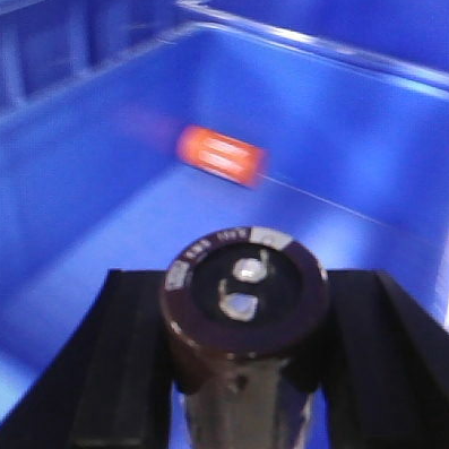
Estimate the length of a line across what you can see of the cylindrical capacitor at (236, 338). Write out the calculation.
Physical size ≈ 2.6 cm
Edge pixels: (169, 338), (320, 338)
Size in the image = 320 − 169 = 151 px
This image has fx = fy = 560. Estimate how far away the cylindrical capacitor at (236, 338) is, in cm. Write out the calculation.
Distance = focal length × physical size ÷ size in the image = 560 × 2.6 ÷ 151 = 9.6 cm
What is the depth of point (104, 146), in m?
0.478
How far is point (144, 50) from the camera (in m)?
0.502
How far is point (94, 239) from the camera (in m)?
0.518
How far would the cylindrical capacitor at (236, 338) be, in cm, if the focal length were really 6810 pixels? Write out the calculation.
Distance = focal length × physical size ÷ size in the image = 6810 × 2.6 ÷ 151 = 117.3 cm
